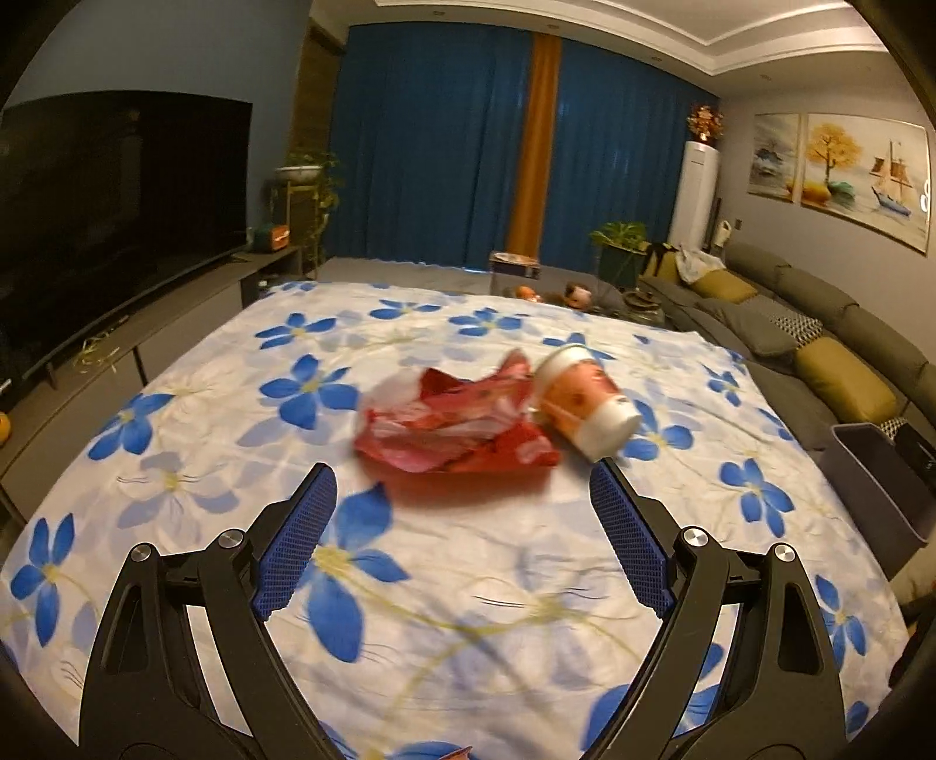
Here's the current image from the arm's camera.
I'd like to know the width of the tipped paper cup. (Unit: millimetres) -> Just about 57 mm.
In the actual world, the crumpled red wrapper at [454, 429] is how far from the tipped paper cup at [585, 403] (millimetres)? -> I get 102 mm.
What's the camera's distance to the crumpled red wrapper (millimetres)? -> Roughly 220 mm from the viewpoint.
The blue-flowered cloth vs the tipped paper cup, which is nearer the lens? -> Closer: the blue-flowered cloth
